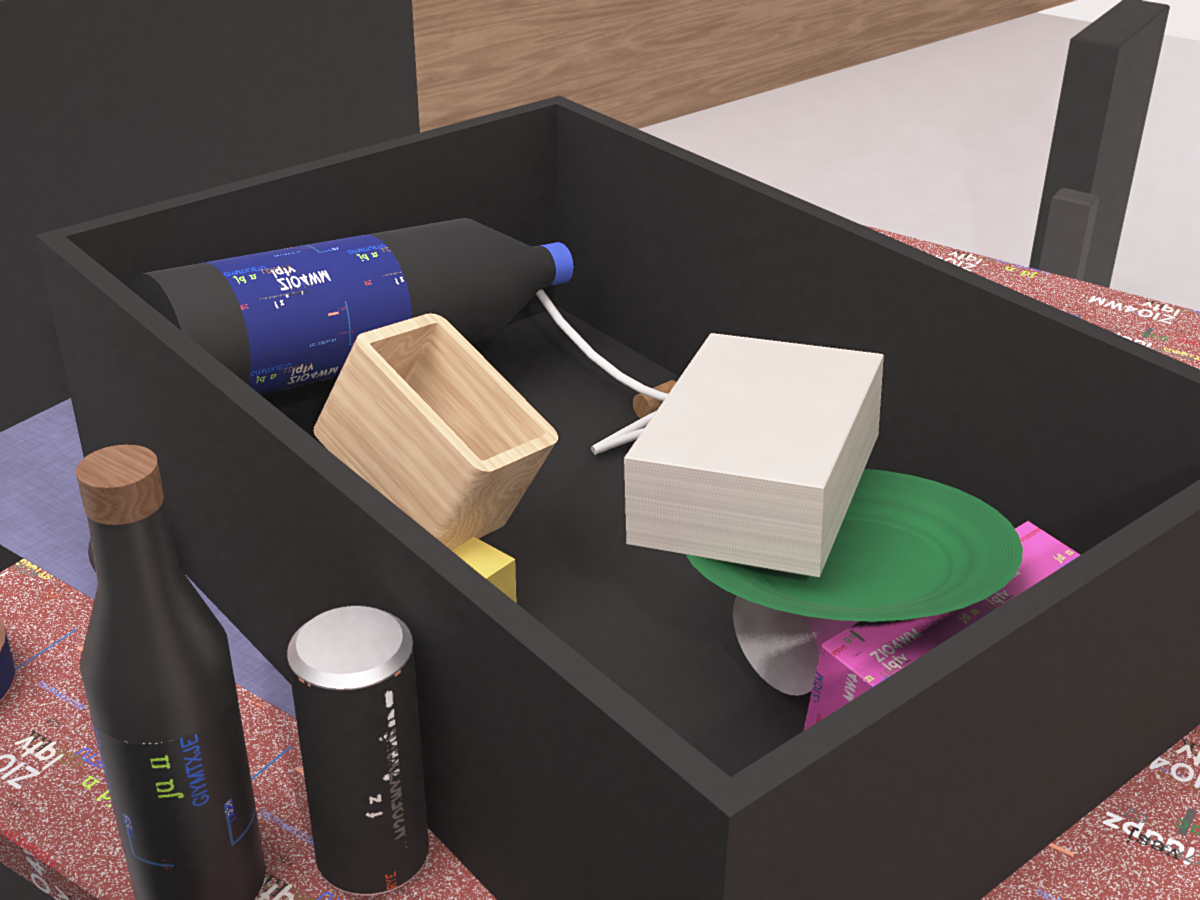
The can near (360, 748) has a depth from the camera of 63 cm.
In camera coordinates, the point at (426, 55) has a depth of 349 cm.
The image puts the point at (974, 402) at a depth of 86 cm.
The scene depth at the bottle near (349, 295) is 93 cm.
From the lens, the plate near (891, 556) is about 72 cm away.
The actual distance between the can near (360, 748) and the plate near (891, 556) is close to 27 cm.
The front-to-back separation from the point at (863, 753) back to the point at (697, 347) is 51 cm.
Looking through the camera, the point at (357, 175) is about 100 cm away.
